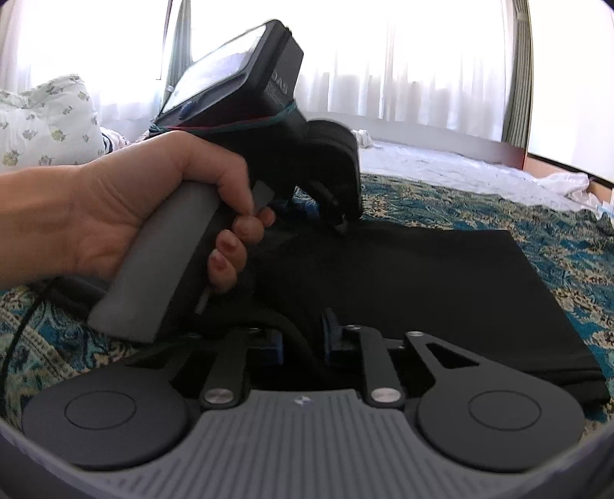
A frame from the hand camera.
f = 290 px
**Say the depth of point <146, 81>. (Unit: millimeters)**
1456 millimeters

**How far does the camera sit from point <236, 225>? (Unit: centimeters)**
15.0 centimeters

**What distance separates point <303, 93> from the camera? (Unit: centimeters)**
159.3 centimeters

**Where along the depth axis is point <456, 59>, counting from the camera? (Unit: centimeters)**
131.2 centimeters

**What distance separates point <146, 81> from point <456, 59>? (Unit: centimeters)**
199.5 centimeters

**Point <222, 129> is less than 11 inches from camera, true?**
Yes

